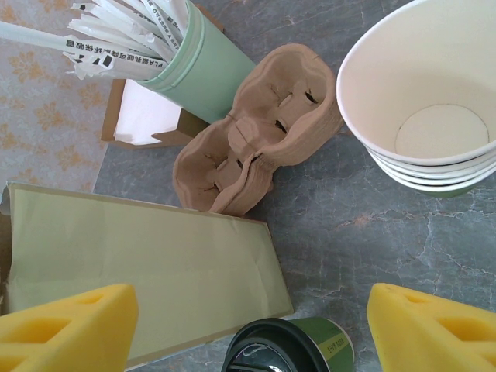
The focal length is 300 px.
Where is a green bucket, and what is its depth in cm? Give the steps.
Position in the image: (202, 79)
Edge pixels: (178, 105), (222, 33)
Span in pixels = √((222 − 178)² + (105 − 33)²) = 84 px
Physical span ≈ 9.6 cm
Depth = focal length × physical span / span in pixels = 300 × 9.6 / 84 = 34.3 cm
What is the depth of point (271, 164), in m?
0.325
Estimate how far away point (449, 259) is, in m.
0.266
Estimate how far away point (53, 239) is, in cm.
16.5
